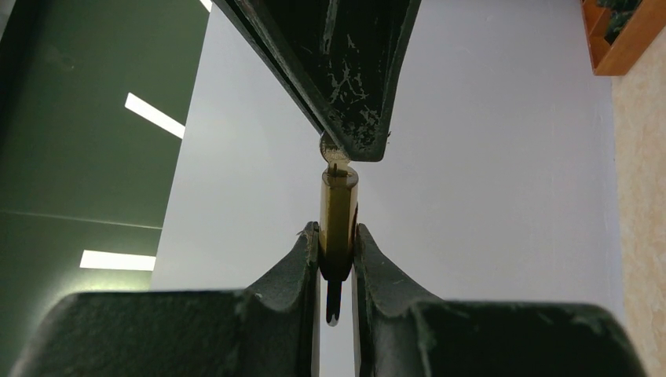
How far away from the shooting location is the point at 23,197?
50.33 inches

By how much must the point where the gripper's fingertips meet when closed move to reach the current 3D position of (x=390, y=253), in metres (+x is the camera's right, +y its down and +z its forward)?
(0.106, 0.112, 0.539)

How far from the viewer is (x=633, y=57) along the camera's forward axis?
0.55 meters

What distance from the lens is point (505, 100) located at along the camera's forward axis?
2.290ft

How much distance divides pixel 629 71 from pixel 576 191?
0.22m

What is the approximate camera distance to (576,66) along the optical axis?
26.71 inches

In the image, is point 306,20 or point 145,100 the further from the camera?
point 145,100

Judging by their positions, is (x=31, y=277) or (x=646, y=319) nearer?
(x=646, y=319)

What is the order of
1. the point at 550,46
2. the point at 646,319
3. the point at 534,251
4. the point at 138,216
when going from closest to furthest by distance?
the point at 646,319 → the point at 534,251 → the point at 550,46 → the point at 138,216

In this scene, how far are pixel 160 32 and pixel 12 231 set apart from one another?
3.049 ft

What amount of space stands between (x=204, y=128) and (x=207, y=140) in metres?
0.03

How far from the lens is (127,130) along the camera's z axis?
4.022 ft

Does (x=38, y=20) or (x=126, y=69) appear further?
(x=38, y=20)

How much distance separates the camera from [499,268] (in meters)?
0.64

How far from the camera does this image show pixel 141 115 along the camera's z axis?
1216 mm

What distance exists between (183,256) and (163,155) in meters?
0.53

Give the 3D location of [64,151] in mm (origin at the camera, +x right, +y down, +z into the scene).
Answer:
(-1036, -141, 1265)

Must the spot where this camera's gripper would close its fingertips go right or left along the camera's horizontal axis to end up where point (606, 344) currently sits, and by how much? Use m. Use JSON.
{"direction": "right", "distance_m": 0.025}

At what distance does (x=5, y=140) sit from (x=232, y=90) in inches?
47.57

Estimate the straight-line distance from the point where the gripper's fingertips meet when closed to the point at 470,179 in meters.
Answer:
0.60

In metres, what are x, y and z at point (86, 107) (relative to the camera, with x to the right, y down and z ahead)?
(-0.967, -0.309, 1.289)

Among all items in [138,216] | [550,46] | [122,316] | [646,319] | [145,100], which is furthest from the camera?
[145,100]

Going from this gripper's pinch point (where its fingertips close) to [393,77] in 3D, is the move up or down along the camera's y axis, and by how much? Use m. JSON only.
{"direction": "up", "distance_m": 0.052}

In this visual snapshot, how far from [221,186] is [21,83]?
50.71 inches

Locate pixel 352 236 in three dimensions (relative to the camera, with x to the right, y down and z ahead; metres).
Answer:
(0.005, 0.018, 0.125)

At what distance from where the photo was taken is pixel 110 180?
1193mm

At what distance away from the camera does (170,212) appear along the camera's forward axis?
0.80m
